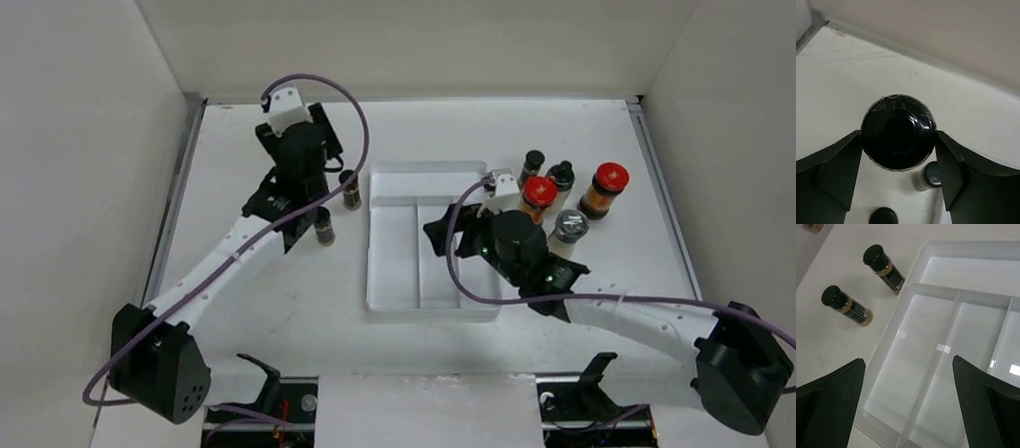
Query: After a 20 centimetres push forward along its pointing axis, is the end effector still shy of the tray located at x=979, y=340? Write 1 for yes and 0 for no.
Result: 0
Query: How far do I shift left or right to line up with the tray located at x=979, y=340? No need to be exact. Don't use digits.
Result: Right: eleven centimetres.
